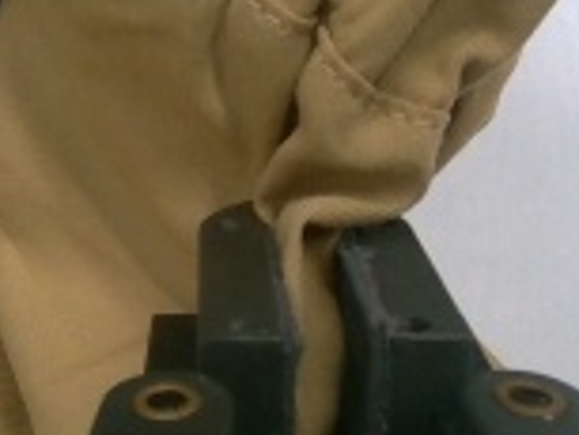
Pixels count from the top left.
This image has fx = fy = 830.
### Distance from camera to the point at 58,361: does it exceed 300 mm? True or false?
False

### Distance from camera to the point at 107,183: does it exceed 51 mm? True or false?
True

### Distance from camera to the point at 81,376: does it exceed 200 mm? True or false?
False

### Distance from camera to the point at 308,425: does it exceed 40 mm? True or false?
True

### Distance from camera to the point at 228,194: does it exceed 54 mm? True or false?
True

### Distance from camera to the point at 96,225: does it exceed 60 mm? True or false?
True

